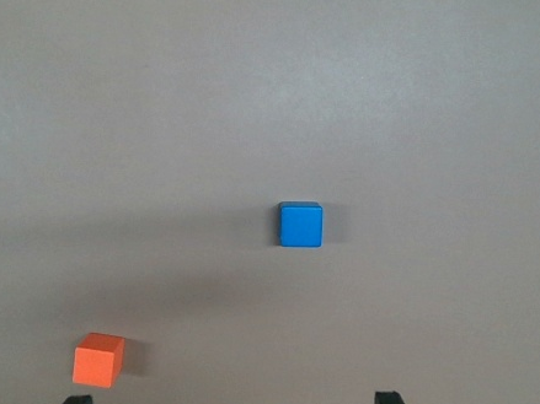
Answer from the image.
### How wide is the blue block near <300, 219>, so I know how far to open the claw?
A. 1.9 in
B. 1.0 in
A

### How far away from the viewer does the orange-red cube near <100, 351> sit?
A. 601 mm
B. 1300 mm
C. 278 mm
A

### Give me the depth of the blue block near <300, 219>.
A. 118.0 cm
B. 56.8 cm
B

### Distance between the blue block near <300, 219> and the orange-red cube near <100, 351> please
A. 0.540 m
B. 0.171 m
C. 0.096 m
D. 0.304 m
D

